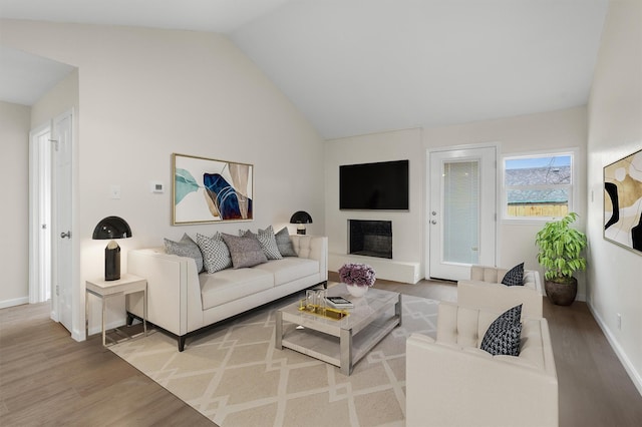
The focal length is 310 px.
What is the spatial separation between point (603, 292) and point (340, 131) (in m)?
4.21

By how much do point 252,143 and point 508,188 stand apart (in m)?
3.72

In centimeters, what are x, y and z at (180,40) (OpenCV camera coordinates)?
(-164, -201, 361)

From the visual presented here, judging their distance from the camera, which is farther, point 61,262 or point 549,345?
point 61,262

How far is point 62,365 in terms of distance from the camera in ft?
7.93

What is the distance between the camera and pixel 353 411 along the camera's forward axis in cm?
187

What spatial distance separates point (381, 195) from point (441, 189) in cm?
97

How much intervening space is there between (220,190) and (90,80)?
5.63ft

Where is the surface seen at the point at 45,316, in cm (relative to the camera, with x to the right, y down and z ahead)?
(-303, 113, 342)

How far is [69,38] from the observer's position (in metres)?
2.79

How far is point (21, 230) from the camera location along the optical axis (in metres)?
3.75

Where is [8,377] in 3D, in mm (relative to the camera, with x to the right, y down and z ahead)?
(-2272, 1193, 2260)

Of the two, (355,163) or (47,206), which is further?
(355,163)

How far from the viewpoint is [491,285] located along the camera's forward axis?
2.43m

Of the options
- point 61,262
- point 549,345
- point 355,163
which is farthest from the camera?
point 355,163

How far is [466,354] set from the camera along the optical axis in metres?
1.29

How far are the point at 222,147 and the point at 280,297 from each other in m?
2.08

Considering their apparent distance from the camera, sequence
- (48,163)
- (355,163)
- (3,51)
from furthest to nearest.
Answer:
(355,163) > (48,163) > (3,51)

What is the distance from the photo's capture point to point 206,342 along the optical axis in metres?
2.79

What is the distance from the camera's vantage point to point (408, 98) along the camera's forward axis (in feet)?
14.7

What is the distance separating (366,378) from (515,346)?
1.14m

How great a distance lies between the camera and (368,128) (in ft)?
17.6

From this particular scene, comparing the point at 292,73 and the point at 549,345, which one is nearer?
the point at 549,345
